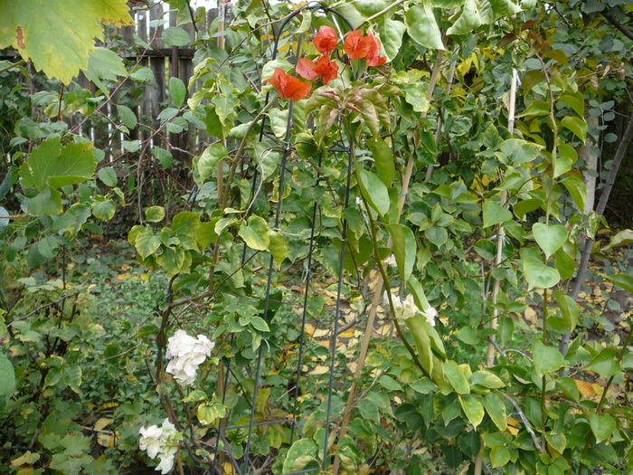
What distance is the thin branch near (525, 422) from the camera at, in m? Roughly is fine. 1.16 m.
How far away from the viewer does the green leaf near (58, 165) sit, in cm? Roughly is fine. 95 cm.
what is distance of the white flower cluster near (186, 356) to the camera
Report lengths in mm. 1085 mm.
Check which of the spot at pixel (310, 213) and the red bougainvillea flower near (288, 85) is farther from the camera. The spot at pixel (310, 213).
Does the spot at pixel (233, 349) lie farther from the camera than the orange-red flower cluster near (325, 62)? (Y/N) Y.
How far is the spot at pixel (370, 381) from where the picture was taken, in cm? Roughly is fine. 127 cm.
